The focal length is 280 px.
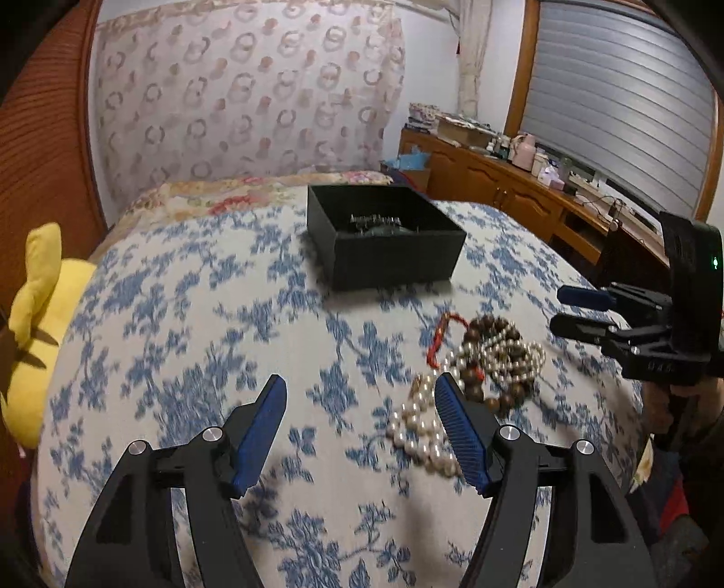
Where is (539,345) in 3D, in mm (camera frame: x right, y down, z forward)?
(167, 35, 221)

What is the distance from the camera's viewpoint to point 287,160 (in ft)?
6.005

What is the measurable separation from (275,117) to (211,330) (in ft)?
6.561

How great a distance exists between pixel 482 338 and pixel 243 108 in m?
2.059

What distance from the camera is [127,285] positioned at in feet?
0.702

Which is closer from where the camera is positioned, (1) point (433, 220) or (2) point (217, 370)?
(2) point (217, 370)

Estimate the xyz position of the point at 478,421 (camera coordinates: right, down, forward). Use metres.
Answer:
(0.039, 0.038, 0.082)

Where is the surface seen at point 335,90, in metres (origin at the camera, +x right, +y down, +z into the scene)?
(-0.192, -1.586, 1.573)

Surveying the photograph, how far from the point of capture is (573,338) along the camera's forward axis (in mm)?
153

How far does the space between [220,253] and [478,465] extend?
0.966ft

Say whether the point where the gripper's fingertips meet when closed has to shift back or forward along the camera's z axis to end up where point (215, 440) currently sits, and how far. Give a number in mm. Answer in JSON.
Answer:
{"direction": "back", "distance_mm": 63}

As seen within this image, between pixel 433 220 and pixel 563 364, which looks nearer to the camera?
pixel 563 364

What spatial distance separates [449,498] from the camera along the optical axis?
12.6cm

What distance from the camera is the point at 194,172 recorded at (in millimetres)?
1564

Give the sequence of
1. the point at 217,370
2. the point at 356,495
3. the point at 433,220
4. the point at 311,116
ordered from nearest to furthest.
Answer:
the point at 356,495 < the point at 217,370 < the point at 433,220 < the point at 311,116

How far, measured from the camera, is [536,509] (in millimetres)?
115

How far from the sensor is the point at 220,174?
65.79 inches

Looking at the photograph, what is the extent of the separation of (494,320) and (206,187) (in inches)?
53.24

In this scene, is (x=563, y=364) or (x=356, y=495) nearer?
(x=356, y=495)

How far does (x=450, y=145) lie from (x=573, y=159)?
860 mm

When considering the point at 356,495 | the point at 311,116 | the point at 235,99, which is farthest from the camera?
the point at 311,116

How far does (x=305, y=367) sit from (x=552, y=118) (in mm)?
2123

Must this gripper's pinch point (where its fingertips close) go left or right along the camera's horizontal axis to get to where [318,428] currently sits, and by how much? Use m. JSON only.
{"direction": "left", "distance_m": 0.025}

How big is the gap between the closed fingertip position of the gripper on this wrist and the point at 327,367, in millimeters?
60

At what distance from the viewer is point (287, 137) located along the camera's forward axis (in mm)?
1707

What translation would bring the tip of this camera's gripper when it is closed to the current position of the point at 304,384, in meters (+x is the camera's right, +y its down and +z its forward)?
(-0.037, 0.015, 0.043)

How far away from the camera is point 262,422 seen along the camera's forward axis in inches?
3.42
